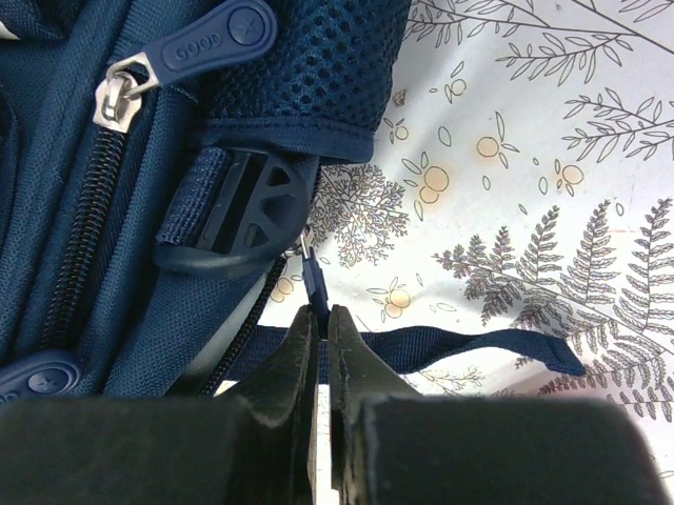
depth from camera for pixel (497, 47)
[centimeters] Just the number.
17.3
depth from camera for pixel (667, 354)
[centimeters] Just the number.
18.8
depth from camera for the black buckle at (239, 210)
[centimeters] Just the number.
11.4
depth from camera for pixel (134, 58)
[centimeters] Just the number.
10.1
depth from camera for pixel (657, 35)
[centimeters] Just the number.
15.6
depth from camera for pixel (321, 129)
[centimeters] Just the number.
11.7
